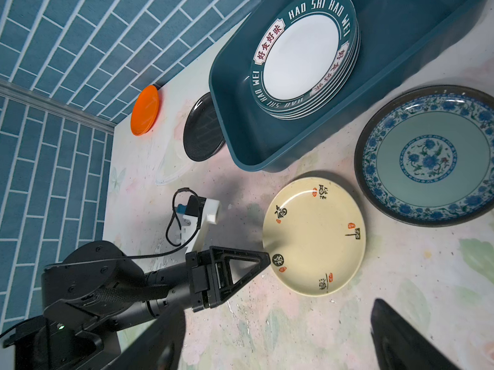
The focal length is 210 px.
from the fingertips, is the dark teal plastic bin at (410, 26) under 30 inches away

Yes

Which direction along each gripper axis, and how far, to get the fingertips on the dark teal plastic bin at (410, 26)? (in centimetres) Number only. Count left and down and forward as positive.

-18.6, -14.4, 28.1

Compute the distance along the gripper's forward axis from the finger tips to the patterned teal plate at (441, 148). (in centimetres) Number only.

17.3

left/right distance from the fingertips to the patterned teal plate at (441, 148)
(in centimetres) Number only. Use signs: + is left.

-19.4

